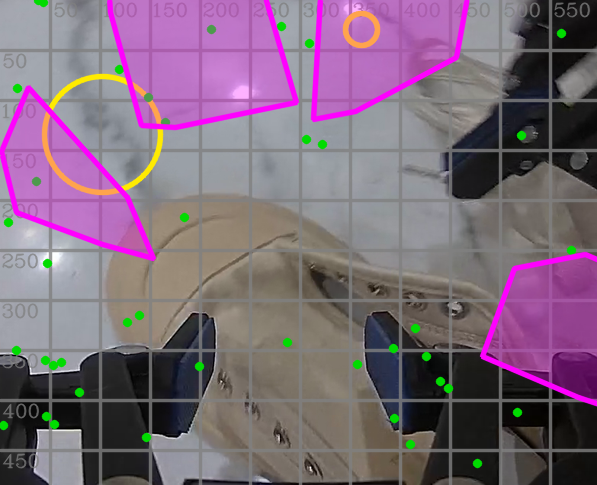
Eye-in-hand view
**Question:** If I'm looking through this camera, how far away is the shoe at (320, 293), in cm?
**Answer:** About 23.5 cm.

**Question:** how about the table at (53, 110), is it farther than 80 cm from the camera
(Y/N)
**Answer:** N.

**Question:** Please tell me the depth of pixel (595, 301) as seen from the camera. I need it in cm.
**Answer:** About 28.1 cm.

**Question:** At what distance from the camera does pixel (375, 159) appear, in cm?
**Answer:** About 32.7 cm.

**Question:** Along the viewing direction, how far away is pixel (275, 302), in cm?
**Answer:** About 22.4 cm.

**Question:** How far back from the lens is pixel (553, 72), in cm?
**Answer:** About 20.1 cm.

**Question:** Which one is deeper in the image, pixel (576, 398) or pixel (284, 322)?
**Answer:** Pixel (284, 322).

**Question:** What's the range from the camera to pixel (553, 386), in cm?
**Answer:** About 9.5 cm.

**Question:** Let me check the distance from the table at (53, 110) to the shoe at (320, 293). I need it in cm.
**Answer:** About 23.1 cm.

